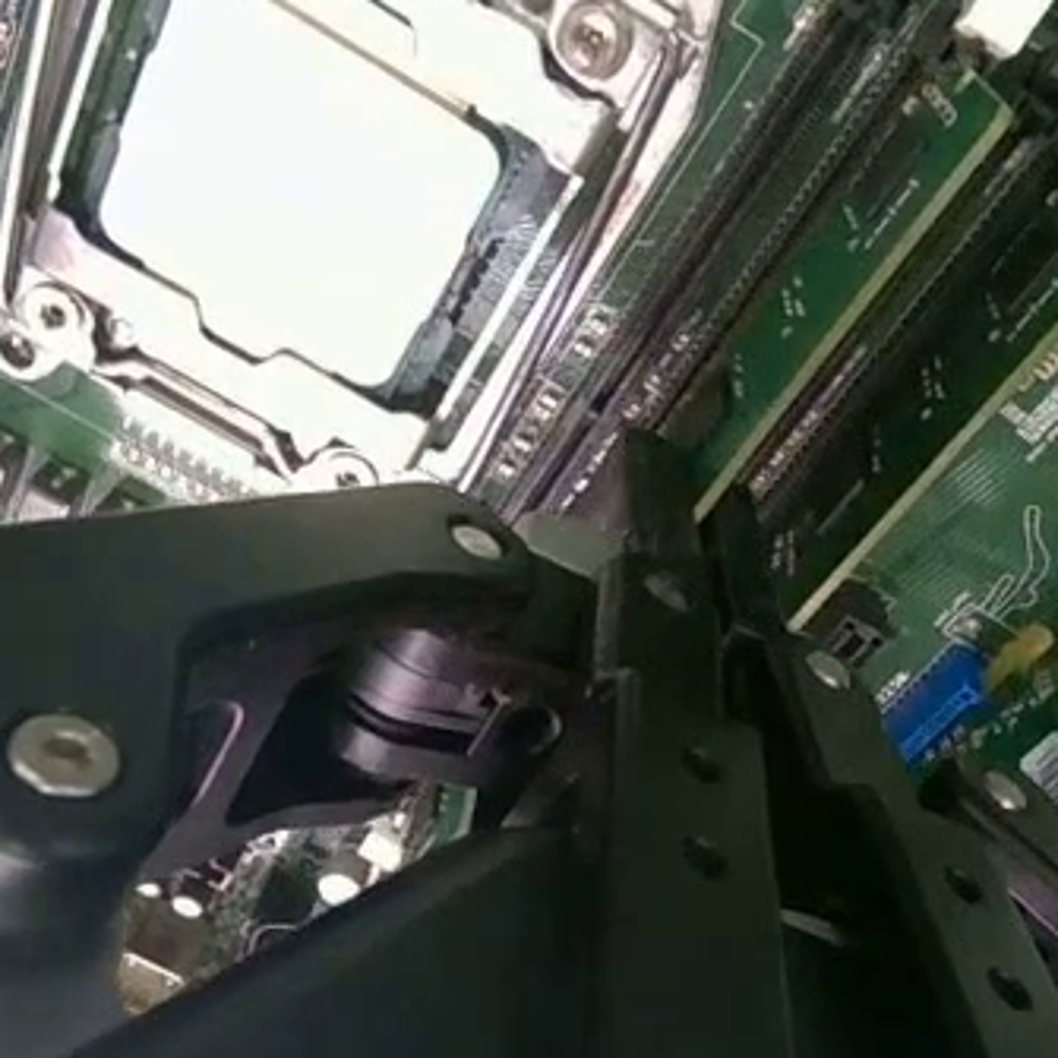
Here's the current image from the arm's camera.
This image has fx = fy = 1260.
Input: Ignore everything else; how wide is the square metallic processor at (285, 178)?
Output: 4.4 cm
